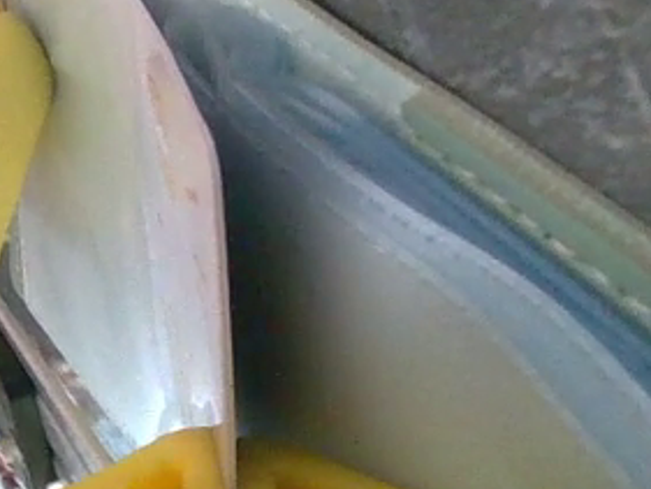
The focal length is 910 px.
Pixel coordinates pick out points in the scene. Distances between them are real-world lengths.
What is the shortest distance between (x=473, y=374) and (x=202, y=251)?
0.031 m

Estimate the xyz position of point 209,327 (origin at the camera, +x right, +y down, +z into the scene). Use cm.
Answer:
(-1.2, 0.8, 9.2)

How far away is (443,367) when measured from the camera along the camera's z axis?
0.076 m

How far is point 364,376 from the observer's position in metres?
0.086

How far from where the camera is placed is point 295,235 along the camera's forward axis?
8.7 cm

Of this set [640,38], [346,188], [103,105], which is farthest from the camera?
[103,105]

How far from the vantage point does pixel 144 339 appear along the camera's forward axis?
0.457 ft

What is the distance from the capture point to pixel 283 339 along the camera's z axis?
0.314 ft

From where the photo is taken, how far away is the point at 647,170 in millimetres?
56

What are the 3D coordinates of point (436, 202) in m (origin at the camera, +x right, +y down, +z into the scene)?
(0.008, -0.003, 0.070)

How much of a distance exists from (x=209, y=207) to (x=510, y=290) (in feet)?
0.099

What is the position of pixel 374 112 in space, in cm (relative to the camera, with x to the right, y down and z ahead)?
(0.4, -1.1, 7.2)

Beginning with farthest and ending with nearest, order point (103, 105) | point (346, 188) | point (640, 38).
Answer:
point (103, 105) > point (346, 188) > point (640, 38)

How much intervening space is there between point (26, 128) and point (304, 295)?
2.74 inches

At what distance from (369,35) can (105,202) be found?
7.4 cm

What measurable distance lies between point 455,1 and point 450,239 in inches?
0.70

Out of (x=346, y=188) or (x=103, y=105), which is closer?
(x=346, y=188)

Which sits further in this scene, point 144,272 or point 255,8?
point 144,272

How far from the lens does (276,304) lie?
94 mm

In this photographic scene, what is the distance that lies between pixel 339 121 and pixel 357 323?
0.019m

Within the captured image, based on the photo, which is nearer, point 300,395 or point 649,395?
point 649,395

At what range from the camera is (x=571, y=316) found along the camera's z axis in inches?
2.48

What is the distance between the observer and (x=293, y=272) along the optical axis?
9.0cm
